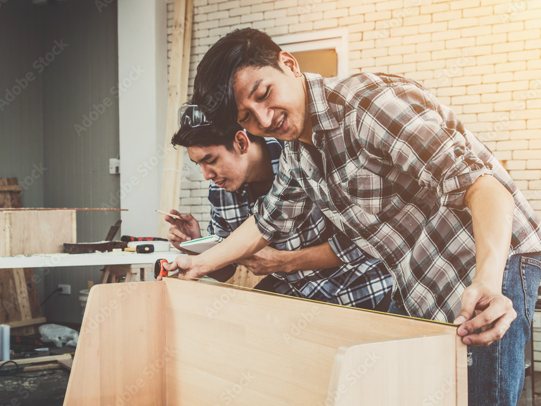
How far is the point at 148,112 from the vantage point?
364 cm

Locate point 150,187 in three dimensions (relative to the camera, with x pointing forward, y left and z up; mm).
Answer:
(3760, 905, 119)

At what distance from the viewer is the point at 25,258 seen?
274cm

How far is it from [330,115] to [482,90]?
119 centimetres

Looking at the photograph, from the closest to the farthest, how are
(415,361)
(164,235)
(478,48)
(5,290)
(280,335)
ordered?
(415,361) < (280,335) < (478,48) < (164,235) < (5,290)

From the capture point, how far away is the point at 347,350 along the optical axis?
828 millimetres

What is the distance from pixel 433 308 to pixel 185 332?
2.61 ft

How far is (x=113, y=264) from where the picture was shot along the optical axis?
3.17 metres

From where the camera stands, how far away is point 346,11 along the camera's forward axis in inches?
108

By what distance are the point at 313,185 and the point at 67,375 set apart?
245cm

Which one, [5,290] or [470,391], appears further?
[5,290]

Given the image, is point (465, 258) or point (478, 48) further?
point (478, 48)

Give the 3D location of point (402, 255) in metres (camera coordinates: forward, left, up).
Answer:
(1.64, -0.43, -0.17)

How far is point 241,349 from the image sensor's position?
1.46 m

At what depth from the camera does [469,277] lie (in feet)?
4.64

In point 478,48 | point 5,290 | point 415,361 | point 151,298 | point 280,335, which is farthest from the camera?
point 5,290

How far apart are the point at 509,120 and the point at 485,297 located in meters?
1.69

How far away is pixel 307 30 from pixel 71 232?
6.08ft

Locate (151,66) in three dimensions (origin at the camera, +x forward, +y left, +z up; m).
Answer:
(3.60, 0.85, 0.98)

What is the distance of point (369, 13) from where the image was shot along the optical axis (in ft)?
8.87

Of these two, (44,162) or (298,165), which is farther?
(44,162)

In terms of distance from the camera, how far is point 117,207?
4216 mm

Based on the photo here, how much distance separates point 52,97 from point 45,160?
60 centimetres
